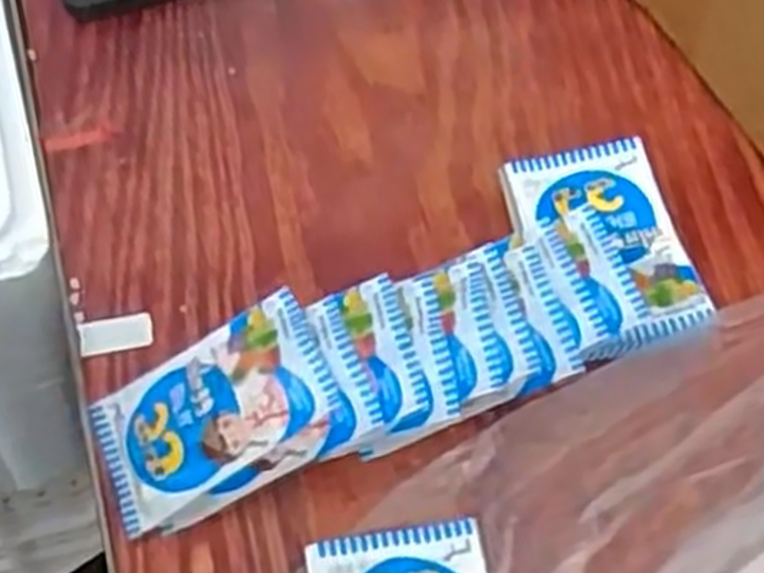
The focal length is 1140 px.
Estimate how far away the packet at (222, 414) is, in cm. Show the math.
Opposite edges: (107, 476), (325, 361)
Actual size ≈ 10.6 cm
Apparent size = sqrt((325 - 107)^2 + (476 - 361)^2) = 246 px
Depth = focal length * actual size / apparent size = 1140 * 10.6 / 246 = 49.1 cm
